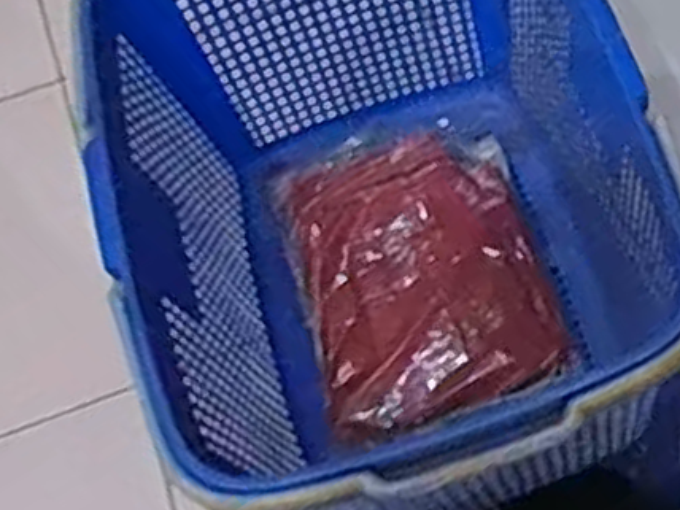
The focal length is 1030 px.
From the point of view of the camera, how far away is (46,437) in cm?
108.2

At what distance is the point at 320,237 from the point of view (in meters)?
0.778

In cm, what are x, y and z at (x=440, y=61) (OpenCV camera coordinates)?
(8.0, -14.8, 81.0)

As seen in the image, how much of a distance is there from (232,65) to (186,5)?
60 millimetres

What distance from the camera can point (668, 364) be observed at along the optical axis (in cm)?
46.9

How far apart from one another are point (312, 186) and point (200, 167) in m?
0.084

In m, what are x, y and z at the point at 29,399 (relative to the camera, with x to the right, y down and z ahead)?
(-0.335, 0.166, 1.255)

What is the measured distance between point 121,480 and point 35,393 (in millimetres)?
244

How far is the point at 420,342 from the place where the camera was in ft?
2.371

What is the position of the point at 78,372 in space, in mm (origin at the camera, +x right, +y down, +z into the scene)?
(-283, 137, 1254)

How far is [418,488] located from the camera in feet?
1.559

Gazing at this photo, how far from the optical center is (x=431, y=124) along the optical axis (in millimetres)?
817

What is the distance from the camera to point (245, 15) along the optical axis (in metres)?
0.758

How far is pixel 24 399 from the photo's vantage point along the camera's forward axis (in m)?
1.256

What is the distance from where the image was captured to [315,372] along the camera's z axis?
0.732m
